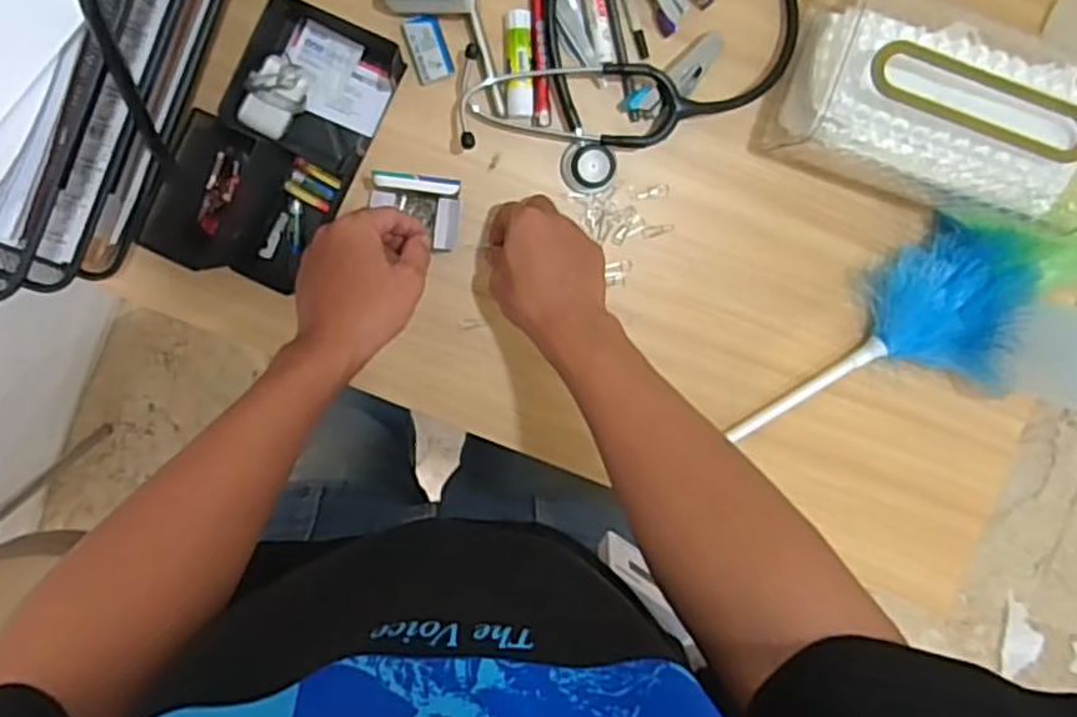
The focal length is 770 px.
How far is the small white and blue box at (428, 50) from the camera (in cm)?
61.2
